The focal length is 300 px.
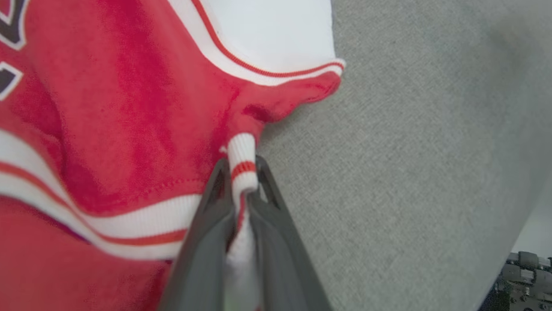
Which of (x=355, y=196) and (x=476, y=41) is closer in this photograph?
(x=355, y=196)

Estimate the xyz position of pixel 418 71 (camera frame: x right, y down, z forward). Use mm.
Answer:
(89, -53, 191)

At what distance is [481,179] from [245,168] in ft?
0.522

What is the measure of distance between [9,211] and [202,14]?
0.114 meters

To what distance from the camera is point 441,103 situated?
0.623ft

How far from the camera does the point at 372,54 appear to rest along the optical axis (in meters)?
0.183

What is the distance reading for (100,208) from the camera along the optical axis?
10.6cm

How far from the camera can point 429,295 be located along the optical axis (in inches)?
5.97

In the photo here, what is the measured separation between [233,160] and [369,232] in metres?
0.085

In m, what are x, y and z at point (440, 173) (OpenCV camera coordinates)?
(0.092, 0.010, 0.174)

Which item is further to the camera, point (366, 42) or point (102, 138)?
point (366, 42)

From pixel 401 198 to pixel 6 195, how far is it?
0.551 ft

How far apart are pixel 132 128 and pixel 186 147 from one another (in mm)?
23

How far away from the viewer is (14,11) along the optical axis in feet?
0.340

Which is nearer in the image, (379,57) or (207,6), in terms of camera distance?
(207,6)

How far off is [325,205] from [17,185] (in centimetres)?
12.1

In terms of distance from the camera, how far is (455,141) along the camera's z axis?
18.5 centimetres

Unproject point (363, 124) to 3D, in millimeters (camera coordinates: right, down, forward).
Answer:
(47, -17, 164)

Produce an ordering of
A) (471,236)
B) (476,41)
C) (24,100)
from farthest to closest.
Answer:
(476,41) > (471,236) > (24,100)

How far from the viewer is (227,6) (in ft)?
0.483

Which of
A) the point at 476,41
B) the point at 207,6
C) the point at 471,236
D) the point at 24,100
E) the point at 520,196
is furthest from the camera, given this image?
the point at 476,41

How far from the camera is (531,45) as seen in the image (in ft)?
0.818

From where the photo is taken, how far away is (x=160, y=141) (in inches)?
4.58
